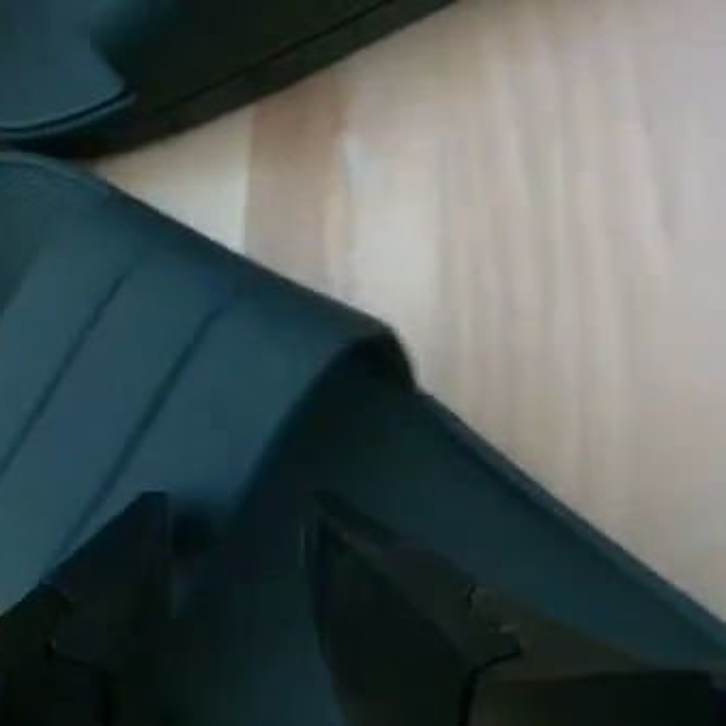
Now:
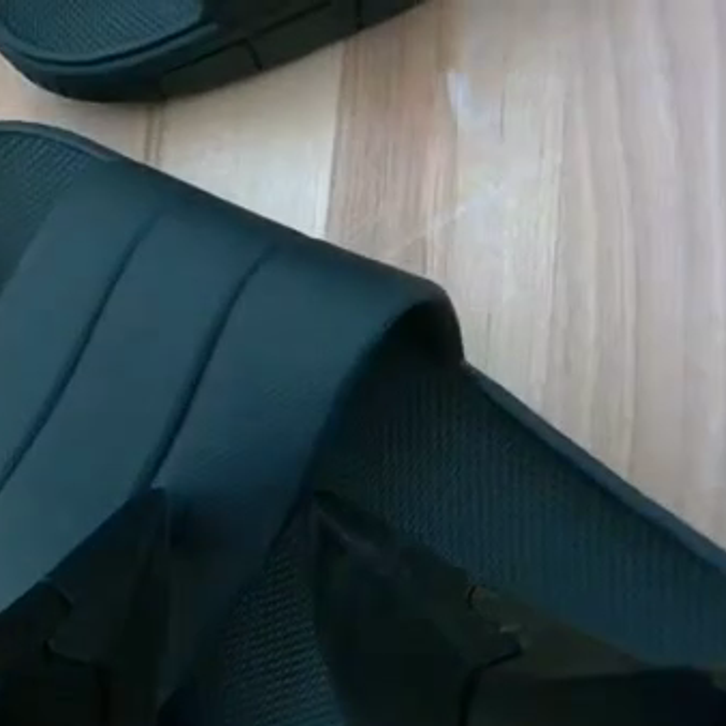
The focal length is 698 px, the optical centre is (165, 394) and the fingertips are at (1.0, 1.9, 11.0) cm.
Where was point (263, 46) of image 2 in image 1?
[180, 112]
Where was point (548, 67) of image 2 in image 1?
[423, 131]
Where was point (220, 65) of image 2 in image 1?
[142, 128]
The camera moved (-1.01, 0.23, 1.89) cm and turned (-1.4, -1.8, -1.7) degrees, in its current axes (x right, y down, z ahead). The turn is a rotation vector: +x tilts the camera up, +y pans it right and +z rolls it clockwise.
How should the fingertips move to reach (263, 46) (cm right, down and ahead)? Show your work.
Match in image 1: (180, 112)
Lens distortion: small
Corrected for the turn = (180, 112) rotated by (1.4, 1.8, 1.7) degrees = (211, 92)
Shift in x = 211 - 263 = -52 px
Pixels from centre = 211 - 165 = 46 px
Depth = (focal length * move right - pixels from centre * move ahead) / shift = (698 * (-1.01) - 46 * 1.89) / (-52) = (-704.98 - 86.94) / (-52) = -791.92 / (-52) = 15.2 cm
Right of the camera = (x - centre x) * depth / focal length = (263 - 165) * 15.2 / 698 = 2.1 cm
Down from the camera = (y - centre y) * depth / focal length = (46 - 394) * 15.2 / 698 = -7.6 cm
Offset = (right, down, depth) - fingertips = (2.1, -7.6, 15.2) - (1.0, 1.9, 11.0) = (1.1, -9.5, 4.2) cm
Between the fingers? no
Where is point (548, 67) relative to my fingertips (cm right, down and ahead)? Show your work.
Match in image 1: (423, 131)
Lens distortion: small
Corrected for the turn = (423, 131) rotated by (1.4, 1.8, 1.7) degrees = (459, 116)
Shift in x = 459 - 548 = -89 px
Pixels from centre = 459 - 165 = 294 px
Depth = (focal length * move right - pixels from centre * move ahead) / shift = (698 * (-1.01) - 294 * 1.89) / (-89) = (-704.98 - 555.66) / (-89) = -1260.64 / (-89) = 14.2 cm
Right of the camera = (x - centre x) * depth / focal length = (548 - 165) * 14.2 / 698 = 7.8 cm
Down from the camera = (y - centre y) * depth / focal length = (67 - 394) * 14.2 / 698 = -6.7 cm
Offset = (right, down, depth) - fingertips = (7.8, -6.7, 14.2) - (1.0, 1.9, 11.0) = (6.8, -8.6, 3.2) cm
Between the fingers? no
